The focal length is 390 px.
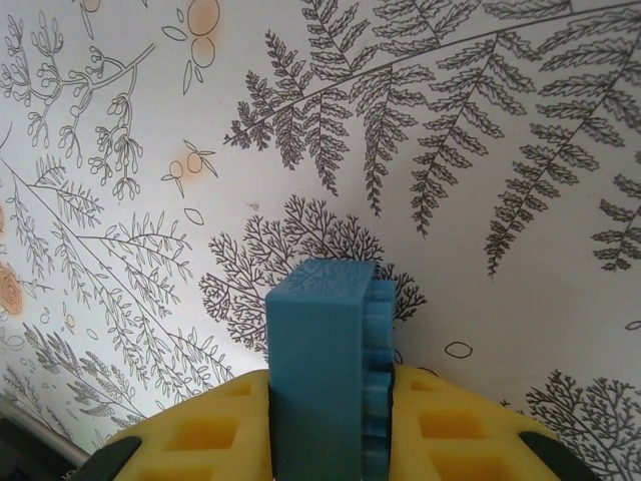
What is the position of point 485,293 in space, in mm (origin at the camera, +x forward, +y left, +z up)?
(90, -38, -12)

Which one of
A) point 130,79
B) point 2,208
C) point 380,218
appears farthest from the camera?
point 2,208

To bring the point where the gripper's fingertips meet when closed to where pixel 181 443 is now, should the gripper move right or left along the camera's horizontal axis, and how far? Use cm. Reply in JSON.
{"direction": "left", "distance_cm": 2.6}

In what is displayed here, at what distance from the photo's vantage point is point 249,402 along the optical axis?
7.4cm

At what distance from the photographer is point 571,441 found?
0.087 meters

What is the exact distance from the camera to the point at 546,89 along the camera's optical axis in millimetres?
78

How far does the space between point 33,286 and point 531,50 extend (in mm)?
227

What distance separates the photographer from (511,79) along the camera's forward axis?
81 millimetres

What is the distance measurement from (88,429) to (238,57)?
190mm

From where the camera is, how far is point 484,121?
0.277ft

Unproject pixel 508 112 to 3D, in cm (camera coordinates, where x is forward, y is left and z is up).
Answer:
(8.2, -3.9, 2.7)

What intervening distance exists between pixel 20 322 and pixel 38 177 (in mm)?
86

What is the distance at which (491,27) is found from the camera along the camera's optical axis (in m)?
0.081

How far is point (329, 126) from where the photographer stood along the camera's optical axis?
10.2 cm

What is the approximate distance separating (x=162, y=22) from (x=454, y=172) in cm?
10.3

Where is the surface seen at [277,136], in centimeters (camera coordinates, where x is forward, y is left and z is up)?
(11.0, 1.3, 2.9)

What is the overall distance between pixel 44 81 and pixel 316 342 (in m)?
0.163

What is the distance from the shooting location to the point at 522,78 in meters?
0.080

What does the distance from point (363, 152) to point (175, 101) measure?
68 millimetres

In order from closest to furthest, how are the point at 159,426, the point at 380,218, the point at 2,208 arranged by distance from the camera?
the point at 159,426
the point at 380,218
the point at 2,208

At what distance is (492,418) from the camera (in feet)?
0.222

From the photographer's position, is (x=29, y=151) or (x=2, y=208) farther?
(x=2, y=208)

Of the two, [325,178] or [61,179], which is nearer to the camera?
[325,178]

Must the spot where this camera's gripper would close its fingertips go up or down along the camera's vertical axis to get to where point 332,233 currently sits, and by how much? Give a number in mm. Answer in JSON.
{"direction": "up", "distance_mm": 37}

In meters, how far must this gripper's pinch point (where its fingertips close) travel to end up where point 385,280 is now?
0.030

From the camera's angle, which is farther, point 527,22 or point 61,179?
point 61,179

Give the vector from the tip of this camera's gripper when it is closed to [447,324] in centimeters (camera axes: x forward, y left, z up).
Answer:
(0.3, -2.9, 1.5)
